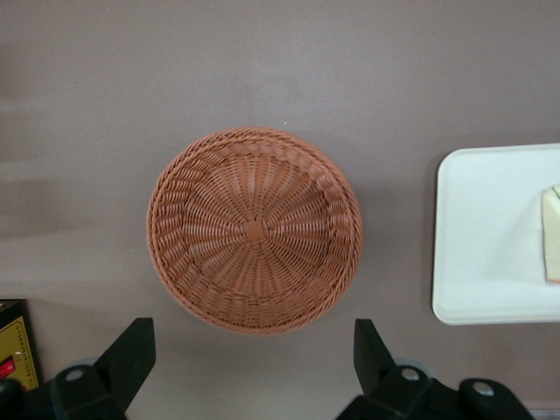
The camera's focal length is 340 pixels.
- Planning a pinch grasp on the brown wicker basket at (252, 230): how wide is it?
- 29.0 cm
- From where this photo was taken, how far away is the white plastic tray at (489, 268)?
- 50.5 cm
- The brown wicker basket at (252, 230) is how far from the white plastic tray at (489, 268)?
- 35.9 cm
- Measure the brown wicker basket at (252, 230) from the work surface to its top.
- 6.1 cm
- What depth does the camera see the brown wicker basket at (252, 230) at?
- 49.9 cm
